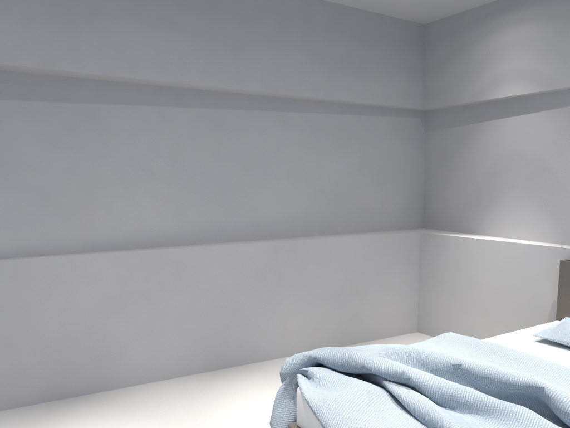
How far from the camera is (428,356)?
230cm

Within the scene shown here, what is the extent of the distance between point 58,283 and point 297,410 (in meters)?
1.70

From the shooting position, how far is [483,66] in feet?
12.9

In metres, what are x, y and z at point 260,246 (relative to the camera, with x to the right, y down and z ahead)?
(-0.18, 0.24, 3.65)

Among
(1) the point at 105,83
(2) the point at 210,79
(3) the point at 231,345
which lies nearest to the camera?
(1) the point at 105,83

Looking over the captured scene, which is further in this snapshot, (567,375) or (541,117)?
(541,117)

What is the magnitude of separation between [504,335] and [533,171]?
4.56 ft

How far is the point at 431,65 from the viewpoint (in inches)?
173

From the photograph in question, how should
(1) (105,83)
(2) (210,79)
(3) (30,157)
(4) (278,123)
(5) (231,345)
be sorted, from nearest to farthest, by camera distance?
(3) (30,157) → (1) (105,83) → (2) (210,79) → (5) (231,345) → (4) (278,123)

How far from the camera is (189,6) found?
3255 mm

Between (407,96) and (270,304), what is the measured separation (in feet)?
7.18

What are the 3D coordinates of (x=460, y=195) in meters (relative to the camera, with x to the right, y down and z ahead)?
(1.53, -0.16, 4.30)

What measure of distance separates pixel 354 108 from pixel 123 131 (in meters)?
1.93

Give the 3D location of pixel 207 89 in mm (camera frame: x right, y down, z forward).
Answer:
(-548, -878, 3483)

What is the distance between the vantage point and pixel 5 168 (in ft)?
9.54

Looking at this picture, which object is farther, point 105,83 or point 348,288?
point 348,288

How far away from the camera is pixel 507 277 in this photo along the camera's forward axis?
3.73m

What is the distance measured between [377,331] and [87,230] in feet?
8.12

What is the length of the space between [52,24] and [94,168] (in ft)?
2.84

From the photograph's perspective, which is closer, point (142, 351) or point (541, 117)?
point (142, 351)

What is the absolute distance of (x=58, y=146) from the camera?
3.04 metres

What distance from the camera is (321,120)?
402 cm

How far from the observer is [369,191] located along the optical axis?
170 inches
